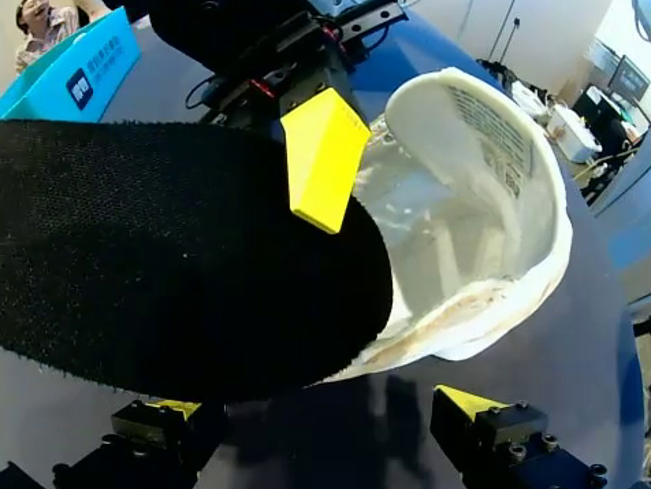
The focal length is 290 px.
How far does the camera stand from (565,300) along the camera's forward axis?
0.201 meters

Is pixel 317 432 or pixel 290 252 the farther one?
pixel 317 432

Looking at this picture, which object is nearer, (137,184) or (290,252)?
(137,184)

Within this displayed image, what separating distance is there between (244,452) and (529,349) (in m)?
0.230

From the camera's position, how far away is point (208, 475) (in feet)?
0.445

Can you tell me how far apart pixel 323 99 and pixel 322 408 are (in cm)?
17.0

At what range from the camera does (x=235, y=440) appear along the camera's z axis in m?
0.150

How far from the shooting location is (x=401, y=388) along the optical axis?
170 mm

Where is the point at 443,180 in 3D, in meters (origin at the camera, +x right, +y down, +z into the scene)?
(0.054, -0.031, 0.125)

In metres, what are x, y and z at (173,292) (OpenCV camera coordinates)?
(-0.030, 0.009, 0.051)

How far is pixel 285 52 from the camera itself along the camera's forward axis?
4.19 inches

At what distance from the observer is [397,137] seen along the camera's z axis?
0.374 feet

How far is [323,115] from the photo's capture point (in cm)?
7.7

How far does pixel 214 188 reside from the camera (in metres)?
0.064

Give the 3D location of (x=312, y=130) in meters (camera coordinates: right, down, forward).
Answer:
(-0.004, -0.032, 0.078)

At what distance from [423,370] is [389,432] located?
4.8 centimetres

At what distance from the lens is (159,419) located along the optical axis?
5.7 centimetres

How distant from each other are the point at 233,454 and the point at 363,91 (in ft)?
1.257

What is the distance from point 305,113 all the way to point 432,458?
20.8 centimetres

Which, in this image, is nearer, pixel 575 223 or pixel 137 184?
pixel 137 184

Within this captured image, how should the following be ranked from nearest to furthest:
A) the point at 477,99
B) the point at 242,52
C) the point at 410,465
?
the point at 477,99
the point at 242,52
the point at 410,465

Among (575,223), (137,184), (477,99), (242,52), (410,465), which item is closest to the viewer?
(137,184)
